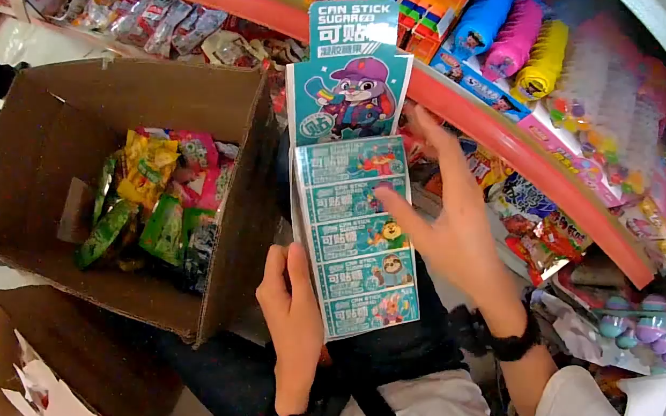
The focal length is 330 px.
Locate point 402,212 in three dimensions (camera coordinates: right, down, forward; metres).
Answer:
(0.055, 0.003, 0.259)

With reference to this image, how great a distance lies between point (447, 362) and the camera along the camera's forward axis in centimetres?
39.8

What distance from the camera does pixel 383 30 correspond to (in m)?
0.235

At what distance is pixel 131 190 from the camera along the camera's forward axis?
700 millimetres

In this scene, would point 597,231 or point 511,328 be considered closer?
point 511,328

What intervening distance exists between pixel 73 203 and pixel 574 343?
1.551 meters

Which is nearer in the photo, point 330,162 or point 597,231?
point 330,162

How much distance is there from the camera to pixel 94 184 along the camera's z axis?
71.2cm

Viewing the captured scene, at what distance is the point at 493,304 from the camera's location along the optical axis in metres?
0.253

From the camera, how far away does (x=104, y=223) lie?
0.679 metres

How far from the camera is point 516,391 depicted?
0.938 ft

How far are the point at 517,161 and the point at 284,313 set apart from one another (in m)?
0.382

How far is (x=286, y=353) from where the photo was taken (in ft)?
0.939

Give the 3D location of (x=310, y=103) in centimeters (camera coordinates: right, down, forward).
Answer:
(-1.9, -9.0, 27.3)

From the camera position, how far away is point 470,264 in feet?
0.811

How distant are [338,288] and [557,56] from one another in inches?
15.59

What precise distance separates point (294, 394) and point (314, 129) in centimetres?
25.7

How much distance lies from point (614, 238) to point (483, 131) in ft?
0.989

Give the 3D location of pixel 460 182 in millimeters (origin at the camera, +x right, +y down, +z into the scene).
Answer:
(97, -21, 240)

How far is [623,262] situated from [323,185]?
0.546 m
